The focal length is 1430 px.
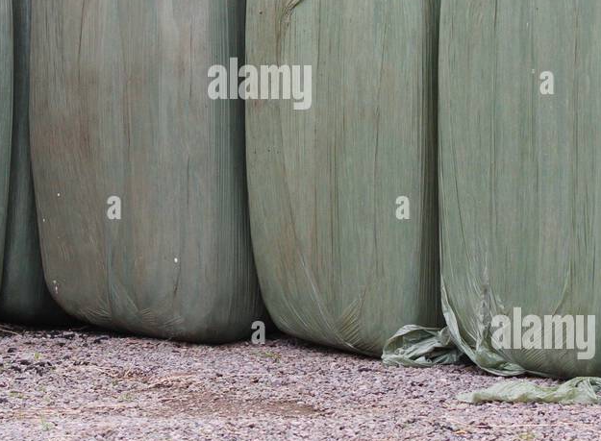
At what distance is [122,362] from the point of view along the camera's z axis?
540cm

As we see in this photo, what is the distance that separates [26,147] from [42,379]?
50.4 inches

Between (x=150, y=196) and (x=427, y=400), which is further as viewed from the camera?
(x=150, y=196)

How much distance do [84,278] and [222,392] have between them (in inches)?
45.2

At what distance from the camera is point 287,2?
5.25 meters

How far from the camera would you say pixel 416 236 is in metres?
5.19

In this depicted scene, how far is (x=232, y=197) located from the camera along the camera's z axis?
5586 millimetres

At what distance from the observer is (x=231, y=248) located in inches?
220

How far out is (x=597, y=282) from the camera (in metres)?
4.67

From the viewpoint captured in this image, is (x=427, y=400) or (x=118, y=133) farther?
(x=118, y=133)

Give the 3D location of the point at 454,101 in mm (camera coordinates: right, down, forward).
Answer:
(527, -409, 4911)

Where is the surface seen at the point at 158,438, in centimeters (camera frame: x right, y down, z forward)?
(-42, 64, 423)

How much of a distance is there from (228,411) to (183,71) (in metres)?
1.46

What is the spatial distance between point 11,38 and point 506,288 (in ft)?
7.47

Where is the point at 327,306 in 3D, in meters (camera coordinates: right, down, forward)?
(0.10, 0.32, 5.39)

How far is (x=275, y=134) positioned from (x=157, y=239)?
654 mm

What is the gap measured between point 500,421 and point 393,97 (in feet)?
4.22

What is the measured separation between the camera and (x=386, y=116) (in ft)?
16.9

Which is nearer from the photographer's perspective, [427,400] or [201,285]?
[427,400]

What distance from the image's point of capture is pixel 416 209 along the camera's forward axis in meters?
5.17

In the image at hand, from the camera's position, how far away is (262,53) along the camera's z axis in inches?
211
